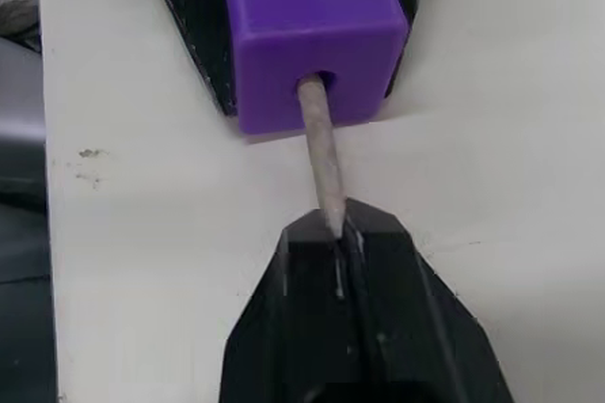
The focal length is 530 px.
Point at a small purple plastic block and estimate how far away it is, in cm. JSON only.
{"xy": [314, 4], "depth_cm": 9.3}
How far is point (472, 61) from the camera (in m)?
0.12
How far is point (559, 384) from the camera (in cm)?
9.1
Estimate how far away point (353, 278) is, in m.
0.07
